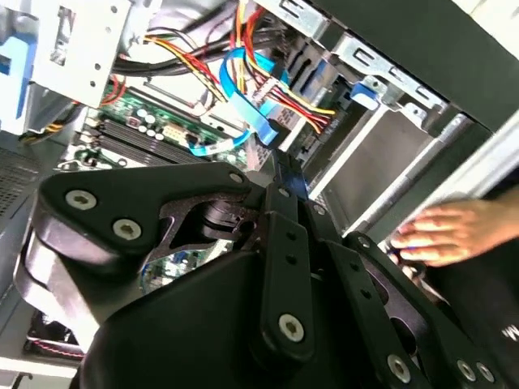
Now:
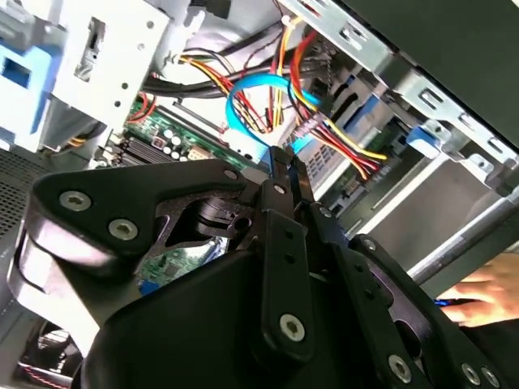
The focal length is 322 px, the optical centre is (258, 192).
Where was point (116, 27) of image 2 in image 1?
[84, 13]
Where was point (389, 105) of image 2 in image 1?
[336, 67]
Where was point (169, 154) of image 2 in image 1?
[145, 132]
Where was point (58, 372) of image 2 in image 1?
[67, 342]
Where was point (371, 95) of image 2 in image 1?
[321, 59]
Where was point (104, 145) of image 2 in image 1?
[80, 129]
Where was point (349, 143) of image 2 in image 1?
[303, 103]
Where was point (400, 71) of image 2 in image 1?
[335, 35]
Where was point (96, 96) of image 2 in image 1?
[73, 77]
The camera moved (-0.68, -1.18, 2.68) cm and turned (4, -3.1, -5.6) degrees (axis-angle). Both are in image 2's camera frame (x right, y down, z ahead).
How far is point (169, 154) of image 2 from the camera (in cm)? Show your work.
In image 1: (145, 132)
Lens distortion: small
With the camera's turn undone = (145, 132) rotated by (-4, 3.1, 5.6) degrees = (170, 146)
Shift in y = 146 - 154 = -8 px, too small to triangulate
Estimated depth: about 32.1 cm
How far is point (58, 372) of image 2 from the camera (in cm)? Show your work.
In image 1: (67, 342)
Lens distortion: small
With the camera's turn undone = (67, 342) rotated by (-4, 3.1, 5.6) degrees = (69, 346)
Shift in y = 346 - 372 = -26 px
Pixels from centre = 346 - 192 = 154 px
Depth = (focal length * move down - pixels from centre * move ahead) / shift = (322 * (-1.18) - 154 * 2.68) / (-26) = (-379.96 - 412.72) / (-26) = -792.68 / (-26) = 30.5 cm
